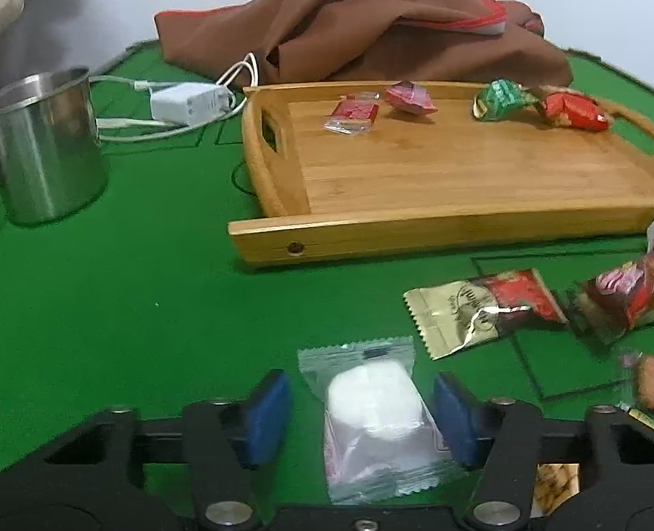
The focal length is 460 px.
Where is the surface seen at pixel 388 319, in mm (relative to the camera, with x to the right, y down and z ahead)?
(28, 25, 205)

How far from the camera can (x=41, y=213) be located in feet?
0.899

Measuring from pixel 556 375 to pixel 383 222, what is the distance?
0.360 ft

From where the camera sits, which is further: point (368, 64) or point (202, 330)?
point (368, 64)

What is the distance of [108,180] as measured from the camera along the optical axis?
12.86 inches

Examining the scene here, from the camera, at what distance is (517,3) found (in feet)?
1.819

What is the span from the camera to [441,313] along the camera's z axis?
0.202 m

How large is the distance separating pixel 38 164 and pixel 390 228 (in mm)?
233

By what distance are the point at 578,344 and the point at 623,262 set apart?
9.2cm

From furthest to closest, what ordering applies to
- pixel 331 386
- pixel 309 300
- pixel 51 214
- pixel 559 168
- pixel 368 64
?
pixel 368 64 > pixel 559 168 > pixel 51 214 > pixel 309 300 > pixel 331 386

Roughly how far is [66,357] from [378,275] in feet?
0.523

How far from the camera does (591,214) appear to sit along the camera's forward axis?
0.239 metres

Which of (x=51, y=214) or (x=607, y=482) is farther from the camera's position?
(x=51, y=214)

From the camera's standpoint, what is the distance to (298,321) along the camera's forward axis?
206 millimetres

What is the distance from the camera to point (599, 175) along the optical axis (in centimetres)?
30.9

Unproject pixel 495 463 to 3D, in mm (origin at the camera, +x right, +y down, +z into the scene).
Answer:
(30, 36, 72)

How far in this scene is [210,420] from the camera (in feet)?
0.308
